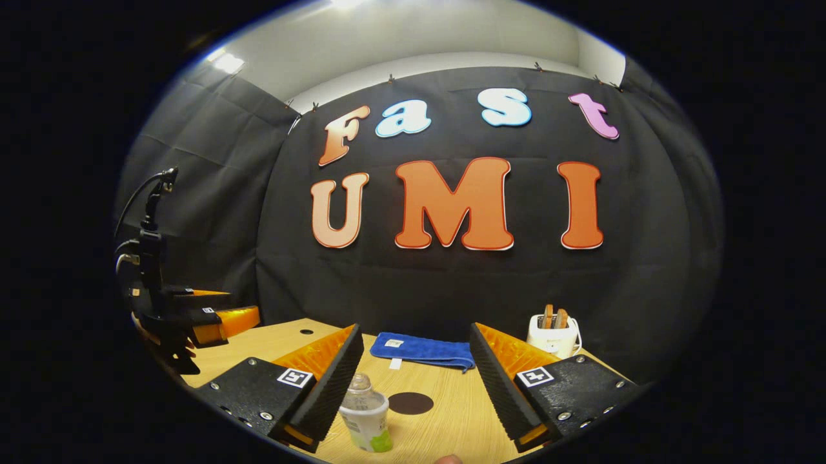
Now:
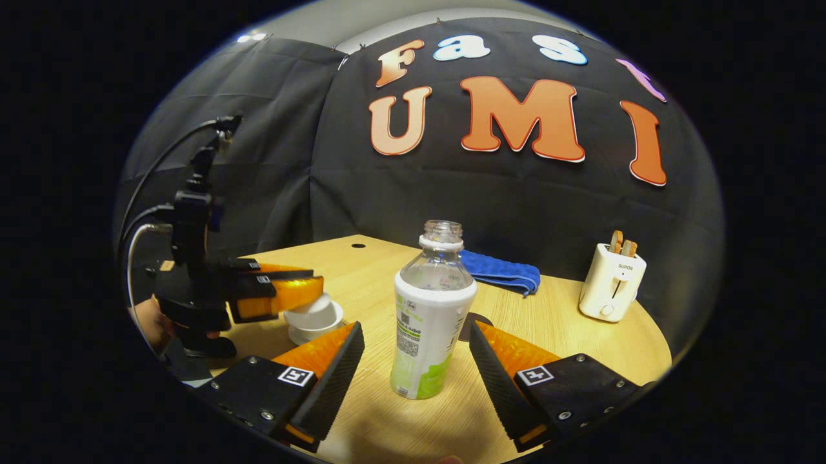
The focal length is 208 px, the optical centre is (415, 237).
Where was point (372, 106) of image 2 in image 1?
[313, 189]
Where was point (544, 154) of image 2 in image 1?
[473, 246]
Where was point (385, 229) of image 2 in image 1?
[330, 317]
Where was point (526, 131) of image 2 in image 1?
[456, 225]
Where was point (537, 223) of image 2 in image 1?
[471, 308]
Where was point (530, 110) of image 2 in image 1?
[461, 199]
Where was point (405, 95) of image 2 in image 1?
[344, 181]
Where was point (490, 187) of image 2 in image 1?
[423, 281]
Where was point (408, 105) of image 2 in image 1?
[346, 193]
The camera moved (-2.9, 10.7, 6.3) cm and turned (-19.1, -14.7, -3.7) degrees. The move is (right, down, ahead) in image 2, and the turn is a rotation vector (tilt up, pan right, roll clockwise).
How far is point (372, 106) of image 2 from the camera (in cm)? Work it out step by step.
In image 1: (313, 189)
Lens distortion: too large to triangulate
Estimated depth ≈ 68.5 cm
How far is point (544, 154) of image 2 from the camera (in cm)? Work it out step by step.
In image 1: (473, 246)
Lens distortion: too large to triangulate
Estimated depth ≈ 42.7 cm
